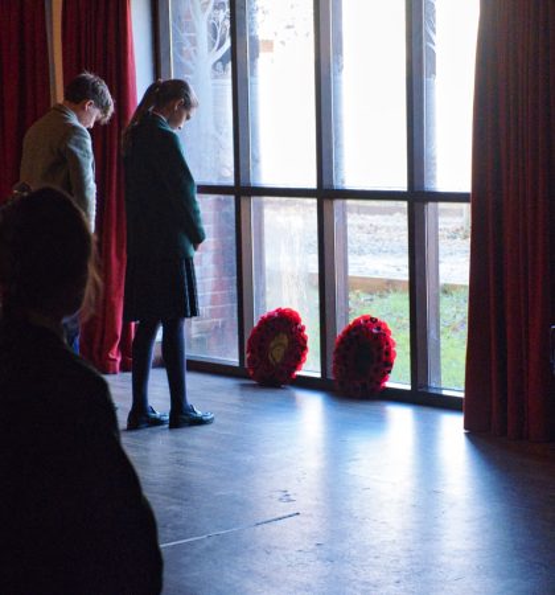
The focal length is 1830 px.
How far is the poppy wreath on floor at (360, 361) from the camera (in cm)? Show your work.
Opposite edges: (364, 314), (364, 398)
Real span ≈ 38.8 cm
Span in the image = 398 - 314 = 84 px
Distance = focal length * real span / span in the image = 1830 * 38.8 / 84 = 845.3 cm
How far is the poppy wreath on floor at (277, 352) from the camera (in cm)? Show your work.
Opposite edges: (277, 307), (277, 387)
Real span ≈ 38.9 cm
Span in the image = 387 - 307 = 80 px
Distance = focal length * real span / span in the image = 1830 * 38.9 / 80 = 889.8 cm
